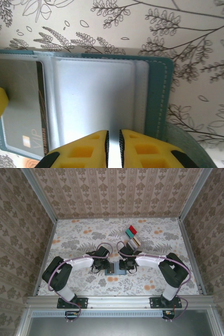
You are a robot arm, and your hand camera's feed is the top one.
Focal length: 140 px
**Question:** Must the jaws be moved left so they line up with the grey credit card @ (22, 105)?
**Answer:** yes

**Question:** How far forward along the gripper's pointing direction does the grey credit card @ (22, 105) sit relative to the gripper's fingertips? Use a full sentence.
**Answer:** For the fingertips to be even with the grey credit card @ (22, 105), the arm must advance 0.030 meters.

